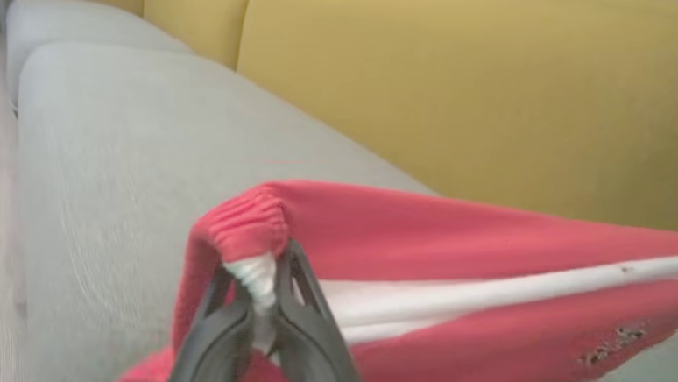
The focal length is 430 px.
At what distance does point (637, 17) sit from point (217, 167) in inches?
21.30

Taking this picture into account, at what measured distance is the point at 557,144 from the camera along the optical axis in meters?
0.623

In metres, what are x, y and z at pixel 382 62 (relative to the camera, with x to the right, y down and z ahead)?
(0.080, -0.245, 0.867)

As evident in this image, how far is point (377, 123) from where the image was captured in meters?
0.866

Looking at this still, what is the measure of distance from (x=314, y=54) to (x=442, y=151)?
1.456 feet

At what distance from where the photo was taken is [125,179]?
0.437m

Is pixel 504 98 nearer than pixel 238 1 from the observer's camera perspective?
Yes

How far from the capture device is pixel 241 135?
62.5 centimetres

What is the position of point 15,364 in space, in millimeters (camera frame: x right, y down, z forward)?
(-477, 259, 544)

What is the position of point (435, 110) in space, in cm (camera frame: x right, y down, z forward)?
(15.8, -13.2, 76.6)

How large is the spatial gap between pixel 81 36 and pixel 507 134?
44.14 inches

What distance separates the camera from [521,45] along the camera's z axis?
2.184 feet

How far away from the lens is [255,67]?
125.3 centimetres

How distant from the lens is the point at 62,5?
1586mm

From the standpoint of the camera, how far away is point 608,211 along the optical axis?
0.597 metres

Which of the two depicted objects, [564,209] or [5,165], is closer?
[564,209]

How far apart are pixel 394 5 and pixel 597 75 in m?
0.402

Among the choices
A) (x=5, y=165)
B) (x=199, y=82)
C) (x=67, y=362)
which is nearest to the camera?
(x=67, y=362)

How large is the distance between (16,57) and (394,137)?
3.713 ft

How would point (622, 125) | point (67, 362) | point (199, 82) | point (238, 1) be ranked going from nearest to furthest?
1. point (67, 362)
2. point (622, 125)
3. point (199, 82)
4. point (238, 1)

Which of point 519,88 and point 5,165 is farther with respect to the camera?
point 5,165

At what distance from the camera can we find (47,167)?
1.570 ft

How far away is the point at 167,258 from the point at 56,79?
2.033 ft
